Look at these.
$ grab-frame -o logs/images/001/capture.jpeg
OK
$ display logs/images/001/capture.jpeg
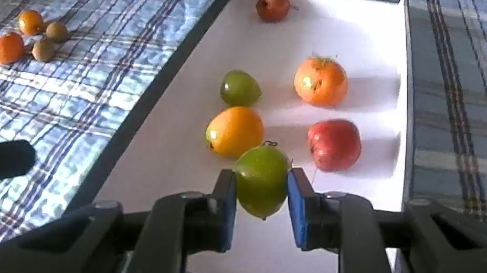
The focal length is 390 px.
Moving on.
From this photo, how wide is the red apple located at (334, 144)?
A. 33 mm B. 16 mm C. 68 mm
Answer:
A
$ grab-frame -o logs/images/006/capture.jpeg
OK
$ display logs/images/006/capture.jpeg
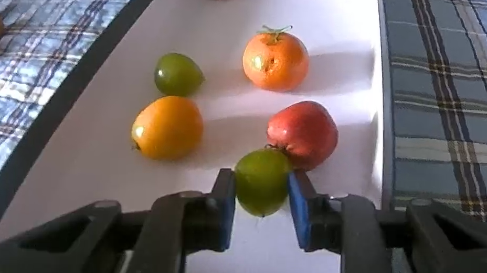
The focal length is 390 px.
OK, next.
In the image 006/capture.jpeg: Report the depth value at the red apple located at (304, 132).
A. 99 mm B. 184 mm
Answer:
B
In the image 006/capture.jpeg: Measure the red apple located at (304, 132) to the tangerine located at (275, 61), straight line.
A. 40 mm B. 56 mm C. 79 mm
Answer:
B
